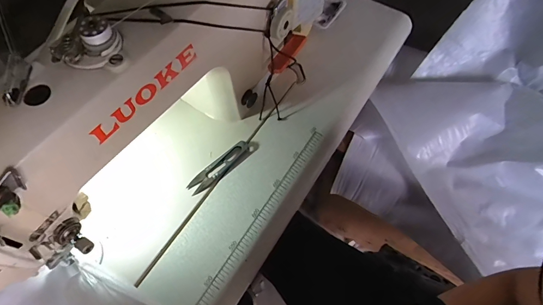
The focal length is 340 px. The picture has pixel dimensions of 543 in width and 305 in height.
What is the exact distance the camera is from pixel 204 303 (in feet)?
1.328

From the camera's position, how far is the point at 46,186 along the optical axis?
10.89 inches

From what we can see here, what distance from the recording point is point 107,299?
0.399 metres

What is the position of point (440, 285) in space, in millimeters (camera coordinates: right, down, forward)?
(317, 250, 641)

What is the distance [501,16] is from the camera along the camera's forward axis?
75.9 cm

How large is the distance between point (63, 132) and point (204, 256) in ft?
0.770

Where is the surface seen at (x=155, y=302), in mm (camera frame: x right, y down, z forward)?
(-136, 175, 400)

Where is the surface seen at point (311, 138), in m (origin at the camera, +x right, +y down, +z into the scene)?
(0.059, -0.021, 0.509)

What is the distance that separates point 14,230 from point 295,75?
16.76 inches

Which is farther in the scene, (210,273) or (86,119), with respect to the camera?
(210,273)

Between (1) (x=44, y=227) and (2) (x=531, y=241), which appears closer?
(1) (x=44, y=227)

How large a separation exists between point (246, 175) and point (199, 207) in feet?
0.251

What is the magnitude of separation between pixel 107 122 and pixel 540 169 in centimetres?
75.0

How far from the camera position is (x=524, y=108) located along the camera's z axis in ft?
2.581

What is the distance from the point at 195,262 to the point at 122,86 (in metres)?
0.239

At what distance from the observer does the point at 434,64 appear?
0.794 meters

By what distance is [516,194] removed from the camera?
0.681m

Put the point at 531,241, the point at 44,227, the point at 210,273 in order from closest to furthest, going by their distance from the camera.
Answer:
the point at 44,227
the point at 210,273
the point at 531,241

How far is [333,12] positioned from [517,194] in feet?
1.679

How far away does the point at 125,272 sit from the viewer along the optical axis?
42.3 centimetres

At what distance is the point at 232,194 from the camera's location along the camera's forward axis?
47.0 centimetres

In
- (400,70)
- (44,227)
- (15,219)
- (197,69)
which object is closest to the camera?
(15,219)

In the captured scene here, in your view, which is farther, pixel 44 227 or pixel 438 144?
pixel 438 144
